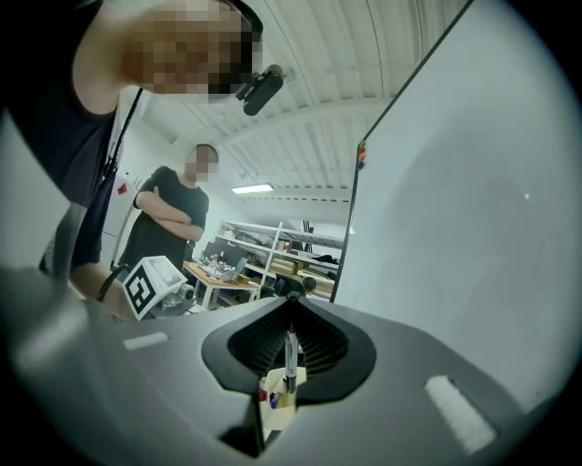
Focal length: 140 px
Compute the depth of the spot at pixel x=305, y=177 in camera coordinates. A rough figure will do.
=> about 2.5 metres
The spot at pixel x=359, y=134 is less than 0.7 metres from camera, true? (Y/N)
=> N
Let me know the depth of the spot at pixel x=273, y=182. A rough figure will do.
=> about 2.9 metres
